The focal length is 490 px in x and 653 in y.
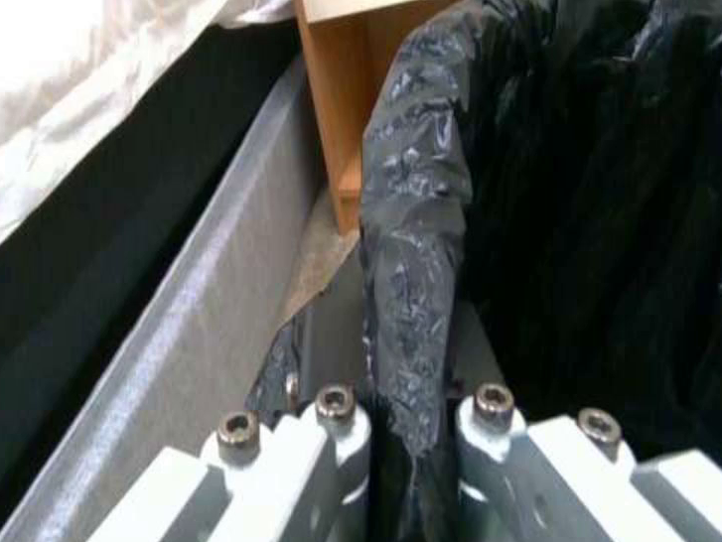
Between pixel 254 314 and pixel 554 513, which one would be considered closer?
pixel 554 513

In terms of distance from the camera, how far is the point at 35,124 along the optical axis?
0.342 metres

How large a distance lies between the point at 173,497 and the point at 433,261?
0.060 m

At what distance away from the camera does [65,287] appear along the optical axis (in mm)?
403

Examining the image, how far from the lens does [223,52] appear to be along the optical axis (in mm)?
656

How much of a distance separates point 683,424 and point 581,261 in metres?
0.072

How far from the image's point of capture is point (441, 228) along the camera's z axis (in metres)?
0.108

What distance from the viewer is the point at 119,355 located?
443 millimetres

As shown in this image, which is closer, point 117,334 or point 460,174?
point 460,174

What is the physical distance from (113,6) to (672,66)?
15.93 inches

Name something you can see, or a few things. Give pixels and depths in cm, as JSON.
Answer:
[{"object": "trash bin", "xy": [618, 193], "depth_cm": 18.7}]

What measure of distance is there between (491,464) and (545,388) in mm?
143

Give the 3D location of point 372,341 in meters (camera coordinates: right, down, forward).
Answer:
(0.002, 0.011, 0.103)

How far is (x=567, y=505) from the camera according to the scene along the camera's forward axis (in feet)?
0.240

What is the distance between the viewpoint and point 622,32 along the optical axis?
16.3 cm

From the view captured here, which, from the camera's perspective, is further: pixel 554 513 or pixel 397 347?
pixel 397 347

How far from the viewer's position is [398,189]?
11.4 cm

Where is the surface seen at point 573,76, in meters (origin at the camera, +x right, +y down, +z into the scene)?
(0.071, -0.048, 0.166)
